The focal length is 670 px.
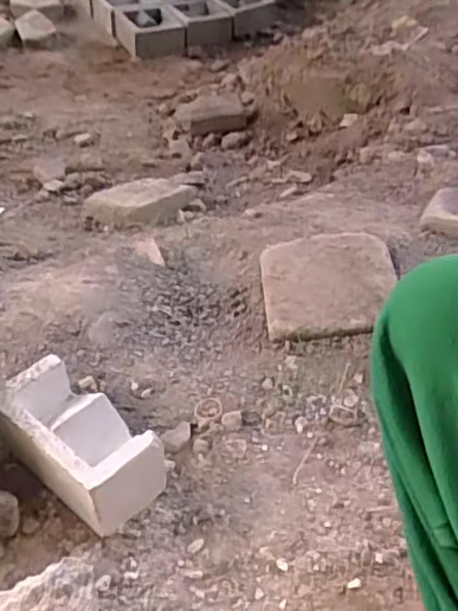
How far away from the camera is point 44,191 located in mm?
1678

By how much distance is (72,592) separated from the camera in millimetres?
620

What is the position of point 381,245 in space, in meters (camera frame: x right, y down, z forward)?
(0.239, -0.093, 1.031)

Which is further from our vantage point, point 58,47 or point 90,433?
point 58,47

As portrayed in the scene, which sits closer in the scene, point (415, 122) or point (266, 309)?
point (266, 309)

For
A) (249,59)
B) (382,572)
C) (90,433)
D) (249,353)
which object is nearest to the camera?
(382,572)

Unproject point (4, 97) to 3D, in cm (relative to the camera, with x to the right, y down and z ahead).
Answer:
(-67.2, -62.3, 205.8)

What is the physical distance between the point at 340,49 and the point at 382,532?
129.1cm

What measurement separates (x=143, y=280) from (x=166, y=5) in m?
1.58

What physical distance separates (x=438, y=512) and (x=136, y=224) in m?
1.09

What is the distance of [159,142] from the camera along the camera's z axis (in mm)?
1850

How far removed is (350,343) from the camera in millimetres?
926

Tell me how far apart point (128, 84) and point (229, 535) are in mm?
1696

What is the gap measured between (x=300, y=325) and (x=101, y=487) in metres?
0.36

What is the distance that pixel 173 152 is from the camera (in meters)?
1.82

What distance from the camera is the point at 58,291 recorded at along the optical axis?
3.464ft

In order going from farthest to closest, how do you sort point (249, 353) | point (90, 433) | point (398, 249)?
point (398, 249), point (249, 353), point (90, 433)

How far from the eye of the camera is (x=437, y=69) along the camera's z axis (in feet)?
5.15

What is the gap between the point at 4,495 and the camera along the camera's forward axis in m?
0.74

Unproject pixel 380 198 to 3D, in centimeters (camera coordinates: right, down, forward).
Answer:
(29.5, -20.8, 128.4)

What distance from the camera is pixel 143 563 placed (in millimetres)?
738

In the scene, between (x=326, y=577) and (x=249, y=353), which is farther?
(x=249, y=353)

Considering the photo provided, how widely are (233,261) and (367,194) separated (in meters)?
0.35
